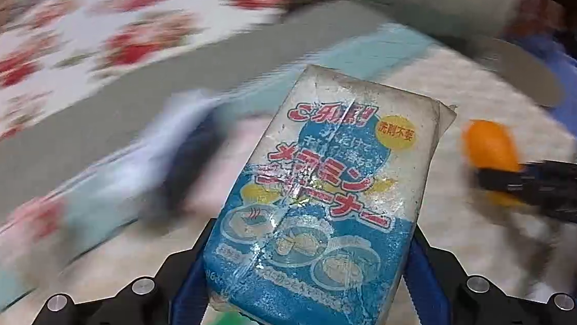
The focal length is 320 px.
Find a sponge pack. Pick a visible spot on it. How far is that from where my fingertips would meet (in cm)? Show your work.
Where the fingertips would meet: pixel (311, 229), depth ≈ 13.1 cm
Sponge pack: pixel (320, 208), depth ≈ 9.7 cm
Ahead = object depth - fingertip depth = 9.7 - 13.1 = -3.4 cm
Right of the fingertips ≈ 0.3 cm
Down from the fingertips ≈ -1.6 cm
Total distance = √(ahead² + right² + down²) = √((-3.4)² + 0.3² + (-1.6)²) = 3.8 cm
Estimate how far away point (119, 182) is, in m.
0.200
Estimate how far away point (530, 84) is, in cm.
48.7
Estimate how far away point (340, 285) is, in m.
0.084
